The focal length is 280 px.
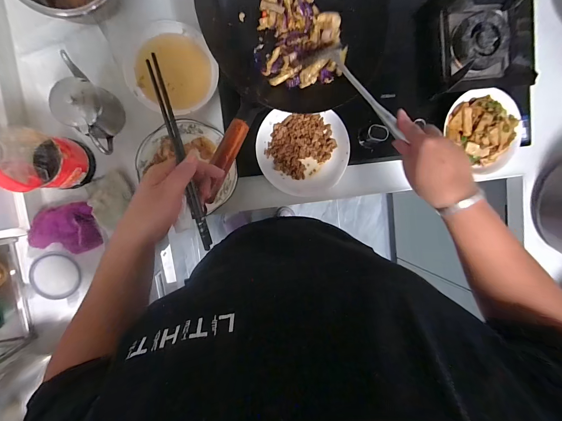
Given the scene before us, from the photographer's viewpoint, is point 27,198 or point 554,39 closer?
point 27,198

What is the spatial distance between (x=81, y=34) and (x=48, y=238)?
409 mm

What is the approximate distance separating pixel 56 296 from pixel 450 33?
42.46 inches

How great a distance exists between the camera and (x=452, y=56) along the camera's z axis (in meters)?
0.666

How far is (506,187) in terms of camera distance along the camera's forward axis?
2.491 ft

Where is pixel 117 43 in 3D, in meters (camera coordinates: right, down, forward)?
(-0.334, -0.341, 0.565)

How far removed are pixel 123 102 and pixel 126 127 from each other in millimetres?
50

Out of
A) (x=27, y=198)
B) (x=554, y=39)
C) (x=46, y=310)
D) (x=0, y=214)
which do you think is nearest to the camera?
(x=0, y=214)

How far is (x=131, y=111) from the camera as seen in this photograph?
0.583 meters

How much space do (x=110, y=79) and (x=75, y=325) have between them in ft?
1.604

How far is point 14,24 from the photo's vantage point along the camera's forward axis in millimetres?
542

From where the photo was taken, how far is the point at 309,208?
1.501 meters

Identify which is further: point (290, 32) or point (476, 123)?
point (476, 123)

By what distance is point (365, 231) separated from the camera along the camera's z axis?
1583mm

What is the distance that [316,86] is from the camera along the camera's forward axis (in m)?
0.549

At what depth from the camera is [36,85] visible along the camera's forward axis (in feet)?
1.807

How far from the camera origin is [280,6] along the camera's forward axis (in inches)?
21.07

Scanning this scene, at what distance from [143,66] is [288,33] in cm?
29.8

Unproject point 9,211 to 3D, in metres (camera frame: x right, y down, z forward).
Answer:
(-0.500, 0.001, 0.508)

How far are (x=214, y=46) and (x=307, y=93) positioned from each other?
0.634 ft

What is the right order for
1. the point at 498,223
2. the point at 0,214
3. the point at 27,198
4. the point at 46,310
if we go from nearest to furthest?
the point at 498,223 < the point at 0,214 < the point at 27,198 < the point at 46,310

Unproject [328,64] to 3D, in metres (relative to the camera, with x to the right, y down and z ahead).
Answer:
(0.093, -0.284, 0.539)

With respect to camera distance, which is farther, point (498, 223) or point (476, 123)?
point (476, 123)
